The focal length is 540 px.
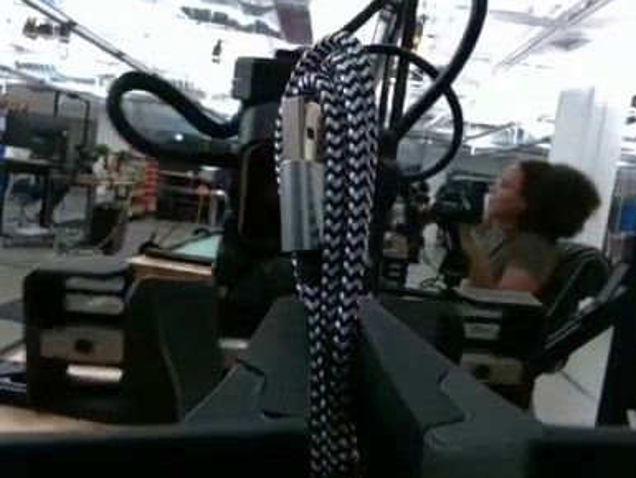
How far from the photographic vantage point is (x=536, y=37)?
4.521 meters

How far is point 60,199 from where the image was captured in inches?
199.74

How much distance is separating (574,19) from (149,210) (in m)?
4.031

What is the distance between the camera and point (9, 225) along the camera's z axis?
500.9 cm

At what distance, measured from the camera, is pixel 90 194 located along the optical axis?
198.23 inches

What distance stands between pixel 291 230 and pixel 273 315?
0.60 inches

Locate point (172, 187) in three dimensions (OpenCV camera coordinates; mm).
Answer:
(-1431, -501, 5181)

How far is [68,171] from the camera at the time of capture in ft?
16.408

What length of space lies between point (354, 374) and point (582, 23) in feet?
16.273

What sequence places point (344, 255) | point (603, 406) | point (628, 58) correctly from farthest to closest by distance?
point (628, 58), point (603, 406), point (344, 255)

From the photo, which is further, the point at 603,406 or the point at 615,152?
the point at 615,152

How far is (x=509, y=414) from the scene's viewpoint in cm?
6.5

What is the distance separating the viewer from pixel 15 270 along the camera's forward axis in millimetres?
4369

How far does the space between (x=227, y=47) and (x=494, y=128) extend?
2.582 metres

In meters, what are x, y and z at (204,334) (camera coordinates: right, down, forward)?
(-0.034, 0.029, 0.160)

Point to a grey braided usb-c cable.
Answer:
(331, 215)

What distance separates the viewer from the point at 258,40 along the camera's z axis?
196.87 inches

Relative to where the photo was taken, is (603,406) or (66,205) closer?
(603,406)
